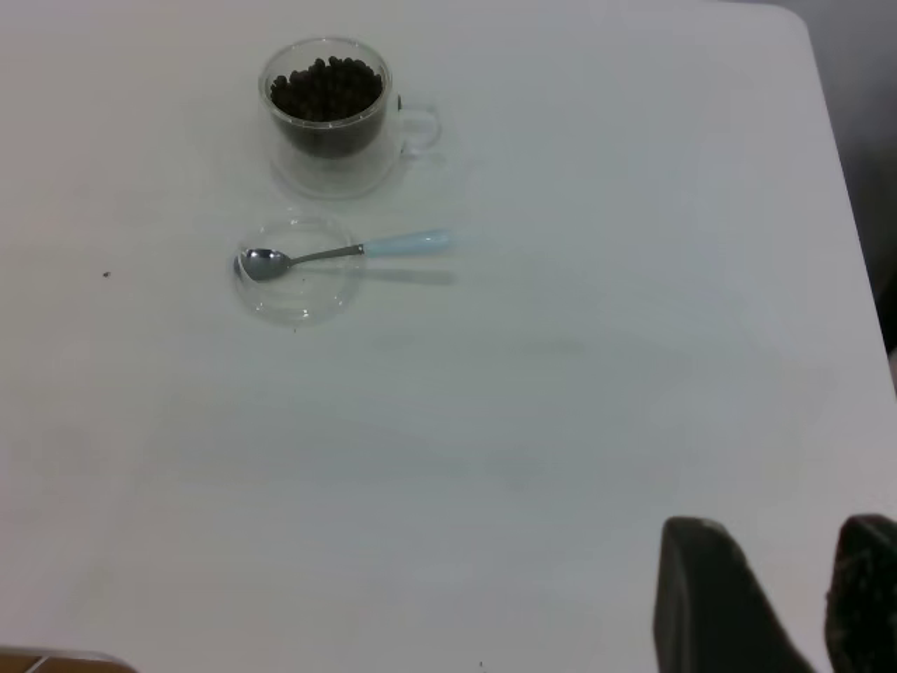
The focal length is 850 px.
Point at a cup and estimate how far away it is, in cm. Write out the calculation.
Location: (328, 160)
Endpoints: (287, 46), (383, 177)
Span in pixels = √((383 - 287)² + (177 - 46)²) = 162 px
Physical span ≈ 11.1 cm
Depth = focal length · physical span / span in pixels = 850 · 11.1 / 162 = 58.2 cm
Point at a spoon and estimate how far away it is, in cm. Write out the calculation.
Location: (262, 265)
Endpoints: (243, 266), (448, 245)
Span in pixels = √((448 - 243)² + (266 - 245)²) = 206 px
Physical span ≈ 14.1 cm
Depth = focal length · physical span / span in pixels = 850 · 14.1 / 206 = 58.2 cm
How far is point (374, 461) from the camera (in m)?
0.510
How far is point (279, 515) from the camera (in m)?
0.492
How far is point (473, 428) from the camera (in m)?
0.522
